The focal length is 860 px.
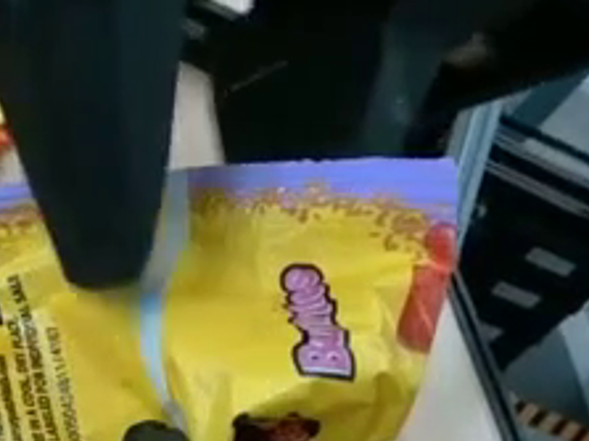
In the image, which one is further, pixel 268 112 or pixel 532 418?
pixel 532 418

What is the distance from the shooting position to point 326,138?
139mm

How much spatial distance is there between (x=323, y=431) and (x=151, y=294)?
0.028 m

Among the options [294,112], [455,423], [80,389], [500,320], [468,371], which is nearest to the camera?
[80,389]

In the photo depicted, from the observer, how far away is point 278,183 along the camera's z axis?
11.7 centimetres

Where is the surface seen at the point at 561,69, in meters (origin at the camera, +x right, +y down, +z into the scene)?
(0.054, -0.031, 0.197)

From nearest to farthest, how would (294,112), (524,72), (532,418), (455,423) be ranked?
(294,112), (524,72), (455,423), (532,418)

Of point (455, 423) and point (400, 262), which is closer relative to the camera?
point (400, 262)

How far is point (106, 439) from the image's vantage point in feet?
0.343

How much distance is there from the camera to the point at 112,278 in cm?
10.2

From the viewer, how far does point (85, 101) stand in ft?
0.320

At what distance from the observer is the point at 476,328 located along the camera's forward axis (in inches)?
21.22

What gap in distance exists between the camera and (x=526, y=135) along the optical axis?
0.793 meters

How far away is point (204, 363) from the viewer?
103 millimetres

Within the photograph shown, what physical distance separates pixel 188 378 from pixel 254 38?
0.269 feet

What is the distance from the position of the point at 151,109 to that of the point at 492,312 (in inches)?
27.61

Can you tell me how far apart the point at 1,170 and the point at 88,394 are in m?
0.312

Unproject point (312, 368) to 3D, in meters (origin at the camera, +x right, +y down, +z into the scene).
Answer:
(0.002, 0.018, 0.103)

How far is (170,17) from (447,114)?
11.7cm

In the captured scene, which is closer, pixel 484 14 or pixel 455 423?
pixel 484 14

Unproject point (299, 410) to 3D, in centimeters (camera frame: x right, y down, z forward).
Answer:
(0.0, 2.3, 10.2)

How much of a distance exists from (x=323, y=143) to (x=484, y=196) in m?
0.581

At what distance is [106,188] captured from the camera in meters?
0.098
